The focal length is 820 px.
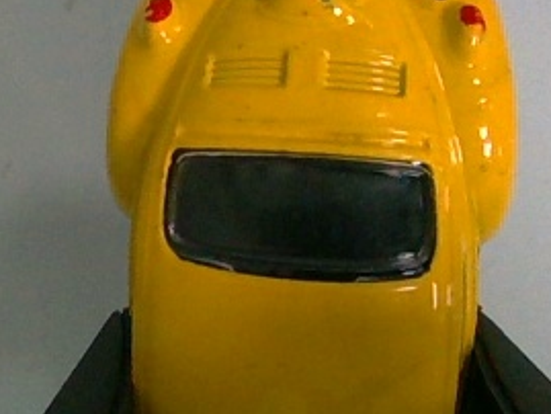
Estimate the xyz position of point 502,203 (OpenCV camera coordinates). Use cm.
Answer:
(2.4, 0.0, 8.9)

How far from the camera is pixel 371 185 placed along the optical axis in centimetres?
7.9

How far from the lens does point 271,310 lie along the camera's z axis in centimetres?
8.0

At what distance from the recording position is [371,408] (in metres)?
0.082

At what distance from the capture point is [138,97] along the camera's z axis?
8.7 centimetres

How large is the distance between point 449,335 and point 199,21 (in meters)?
0.041

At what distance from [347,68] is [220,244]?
21 mm

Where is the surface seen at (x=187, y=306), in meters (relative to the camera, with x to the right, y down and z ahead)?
(-0.009, 0.010, 0.081)

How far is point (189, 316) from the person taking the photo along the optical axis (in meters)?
0.081

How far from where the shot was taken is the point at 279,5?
0.273ft

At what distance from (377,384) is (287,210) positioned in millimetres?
19

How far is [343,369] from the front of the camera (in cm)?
8.1

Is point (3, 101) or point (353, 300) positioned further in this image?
point (3, 101)

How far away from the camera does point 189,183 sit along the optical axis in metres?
0.081

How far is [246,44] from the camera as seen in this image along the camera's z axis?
0.271 ft

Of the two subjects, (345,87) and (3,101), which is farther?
(3,101)

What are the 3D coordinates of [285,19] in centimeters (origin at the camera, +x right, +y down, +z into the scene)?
(0.1, -1.9, 8.3)
